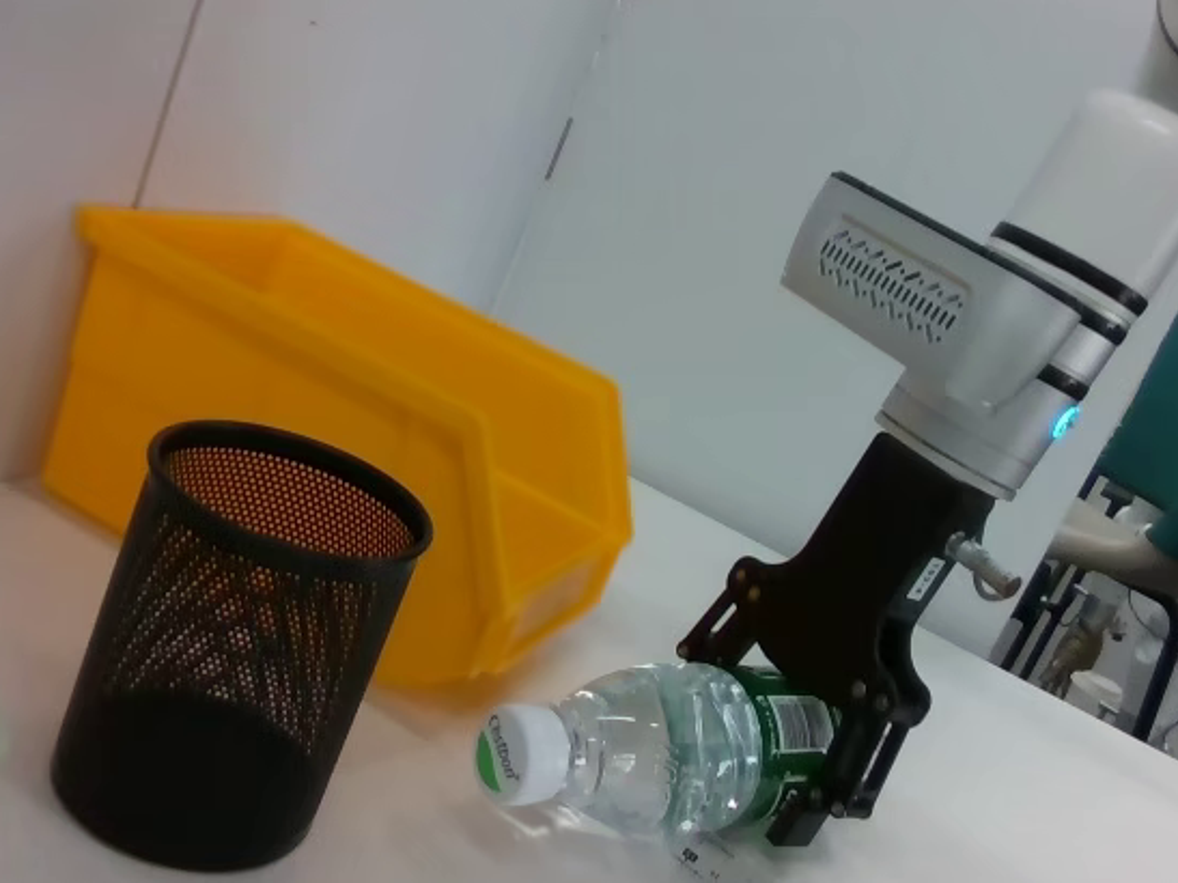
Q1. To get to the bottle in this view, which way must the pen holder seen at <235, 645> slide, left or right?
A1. Right.

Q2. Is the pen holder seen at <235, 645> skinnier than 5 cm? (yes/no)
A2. No.

